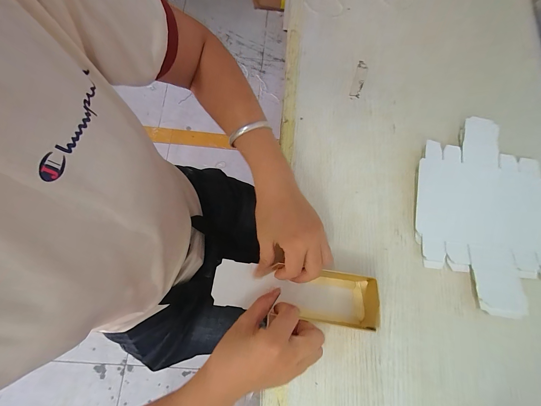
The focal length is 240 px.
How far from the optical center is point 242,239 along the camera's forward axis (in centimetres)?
48.2

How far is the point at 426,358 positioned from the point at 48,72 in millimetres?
446

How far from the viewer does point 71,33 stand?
17.2 cm

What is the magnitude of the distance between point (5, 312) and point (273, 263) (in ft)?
0.70

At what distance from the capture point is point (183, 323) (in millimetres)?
437

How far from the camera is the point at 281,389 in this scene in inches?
10.32

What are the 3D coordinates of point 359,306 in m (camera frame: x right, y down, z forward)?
(0.105, 0.122, 0.280)

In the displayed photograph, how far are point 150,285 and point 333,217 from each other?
0.851 ft

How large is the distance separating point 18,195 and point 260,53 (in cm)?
140.3

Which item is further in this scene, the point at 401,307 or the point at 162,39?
the point at 401,307

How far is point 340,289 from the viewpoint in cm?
28.8

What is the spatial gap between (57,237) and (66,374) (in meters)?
1.05

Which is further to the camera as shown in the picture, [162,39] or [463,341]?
[463,341]

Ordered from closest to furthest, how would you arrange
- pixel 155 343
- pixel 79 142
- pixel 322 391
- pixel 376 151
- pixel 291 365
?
1. pixel 79 142
2. pixel 291 365
3. pixel 322 391
4. pixel 376 151
5. pixel 155 343

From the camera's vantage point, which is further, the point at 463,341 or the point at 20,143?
the point at 463,341

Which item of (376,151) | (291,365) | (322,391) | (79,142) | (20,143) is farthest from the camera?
(376,151)

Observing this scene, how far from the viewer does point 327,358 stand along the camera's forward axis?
27.3cm

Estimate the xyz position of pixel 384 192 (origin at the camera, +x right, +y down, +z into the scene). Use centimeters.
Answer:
(15.5, -1.4, 32.4)

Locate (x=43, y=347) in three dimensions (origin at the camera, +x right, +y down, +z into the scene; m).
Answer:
(-0.183, 0.116, 0.192)

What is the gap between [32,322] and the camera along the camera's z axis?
0.18 meters

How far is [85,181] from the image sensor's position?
0.634 ft

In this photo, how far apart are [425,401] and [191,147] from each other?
43.55 inches

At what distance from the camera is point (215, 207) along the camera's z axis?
494 millimetres
